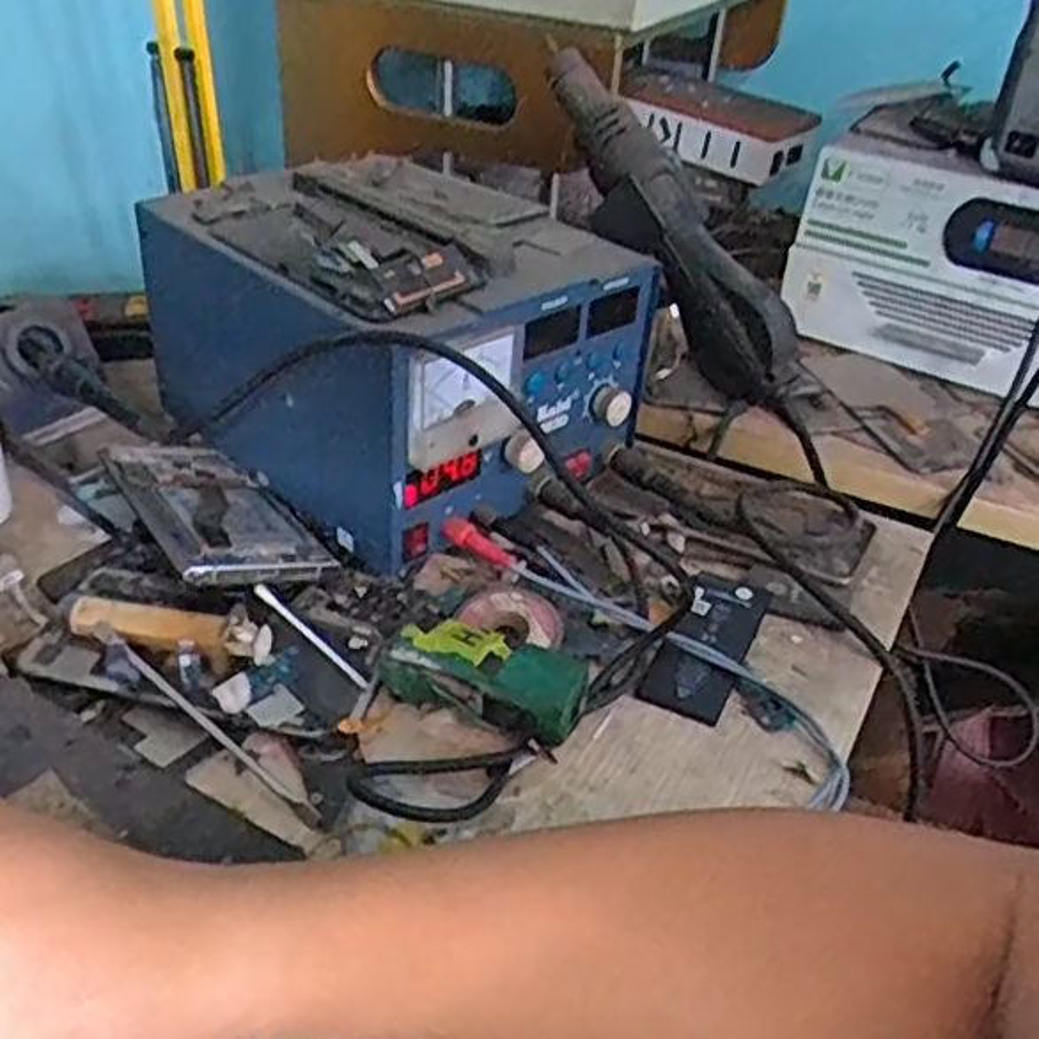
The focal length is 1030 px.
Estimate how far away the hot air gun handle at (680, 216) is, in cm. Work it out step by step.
Opposite edges: (551, 58), (742, 396)
Physical size: about 22.1 cm
Apparent size = sqrt((742 - 551)^2 + (396 - 58)^2) = 388 px
Distance from the camera = focal length * physical size / apparent size = 1030 * 22.1 / 388 = 58.7 cm
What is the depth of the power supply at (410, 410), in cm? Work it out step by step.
Opposite edges: (144, 289), (660, 289)
Physical size: about 29.1 cm
Apparent size = 660 - 144 = 516 px
Distance from the camera = focal length * physical size / apparent size = 1030 * 29.1 / 516 = 58.1 cm
